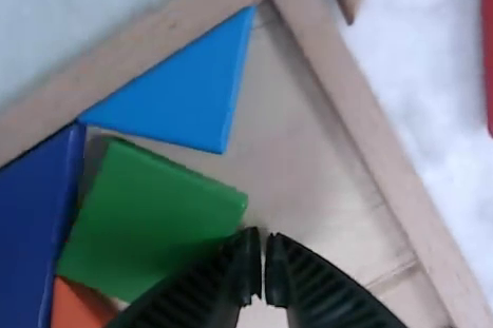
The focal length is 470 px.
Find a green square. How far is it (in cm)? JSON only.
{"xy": [154, 216], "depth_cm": 11.5}
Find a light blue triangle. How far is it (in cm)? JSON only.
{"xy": [182, 101], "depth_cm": 11.0}
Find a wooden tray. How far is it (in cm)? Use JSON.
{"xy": [318, 159], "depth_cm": 11.9}
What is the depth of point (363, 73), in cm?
11.6
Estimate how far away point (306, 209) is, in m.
0.12
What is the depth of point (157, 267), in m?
0.12
